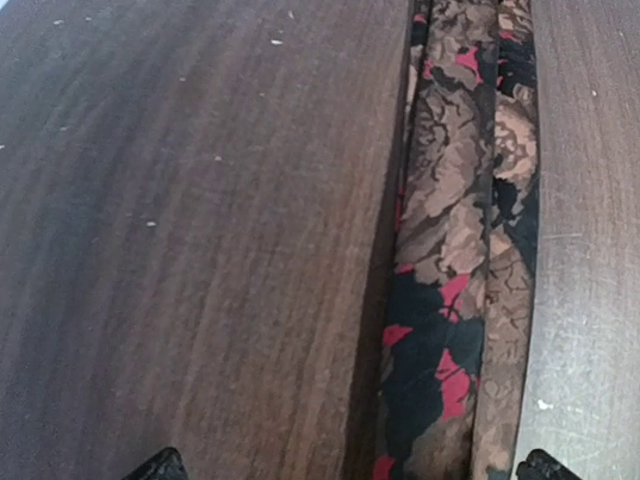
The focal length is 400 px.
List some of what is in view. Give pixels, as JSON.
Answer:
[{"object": "tie", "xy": [464, 269]}]

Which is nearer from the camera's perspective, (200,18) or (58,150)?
(58,150)

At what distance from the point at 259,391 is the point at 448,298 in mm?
68

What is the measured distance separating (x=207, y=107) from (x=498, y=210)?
13.0 cm

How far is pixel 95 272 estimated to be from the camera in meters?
0.146

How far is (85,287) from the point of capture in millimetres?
144

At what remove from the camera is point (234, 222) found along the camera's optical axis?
0.148m

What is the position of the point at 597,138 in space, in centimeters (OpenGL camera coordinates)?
(12.7, 5.0, -15.1)

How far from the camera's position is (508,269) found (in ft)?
0.407

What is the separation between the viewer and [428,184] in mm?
132

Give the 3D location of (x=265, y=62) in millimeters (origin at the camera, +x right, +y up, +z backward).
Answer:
(-27, 85, -179)

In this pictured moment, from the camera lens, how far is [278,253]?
0.467 ft

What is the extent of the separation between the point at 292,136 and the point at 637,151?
0.531ft

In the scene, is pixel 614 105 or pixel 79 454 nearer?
pixel 79 454

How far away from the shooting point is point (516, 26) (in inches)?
6.65

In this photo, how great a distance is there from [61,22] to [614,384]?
1.256ft

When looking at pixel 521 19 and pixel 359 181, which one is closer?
pixel 359 181

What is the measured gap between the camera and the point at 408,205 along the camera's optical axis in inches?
5.20
